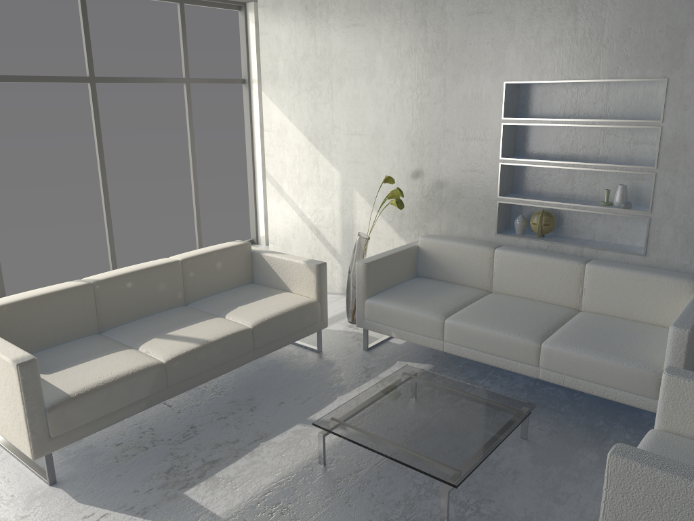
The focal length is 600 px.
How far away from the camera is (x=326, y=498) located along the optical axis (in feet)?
8.14

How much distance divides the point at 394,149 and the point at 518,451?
2387 mm

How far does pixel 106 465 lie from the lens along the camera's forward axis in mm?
2719

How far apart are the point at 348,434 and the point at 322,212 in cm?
265

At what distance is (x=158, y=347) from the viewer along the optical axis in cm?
306

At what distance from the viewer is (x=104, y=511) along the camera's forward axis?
2.42m

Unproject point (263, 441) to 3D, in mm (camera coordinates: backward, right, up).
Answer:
(-2893, -403, -873)

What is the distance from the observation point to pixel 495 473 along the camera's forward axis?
2631 mm

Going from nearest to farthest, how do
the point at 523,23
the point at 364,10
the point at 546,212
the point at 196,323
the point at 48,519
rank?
the point at 48,519, the point at 196,323, the point at 523,23, the point at 546,212, the point at 364,10

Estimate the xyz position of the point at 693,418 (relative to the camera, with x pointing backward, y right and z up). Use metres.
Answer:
(-2.21, 1.27, -0.58)

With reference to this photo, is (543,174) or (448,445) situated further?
(543,174)

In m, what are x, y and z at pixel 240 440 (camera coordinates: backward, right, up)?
(-2.91, -0.51, -0.87)

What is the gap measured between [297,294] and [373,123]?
1478mm

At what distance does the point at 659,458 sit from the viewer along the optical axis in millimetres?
1723

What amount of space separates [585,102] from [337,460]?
260cm

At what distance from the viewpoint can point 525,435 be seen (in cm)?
288

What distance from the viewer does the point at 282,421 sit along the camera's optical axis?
10.1 ft

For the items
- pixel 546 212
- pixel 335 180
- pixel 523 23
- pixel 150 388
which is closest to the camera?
pixel 150 388

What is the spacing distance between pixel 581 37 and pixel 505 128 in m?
0.69

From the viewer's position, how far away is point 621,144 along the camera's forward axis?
3.62m

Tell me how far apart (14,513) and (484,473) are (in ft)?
6.40

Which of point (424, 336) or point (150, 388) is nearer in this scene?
point (150, 388)

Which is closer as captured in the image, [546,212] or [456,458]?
[456,458]
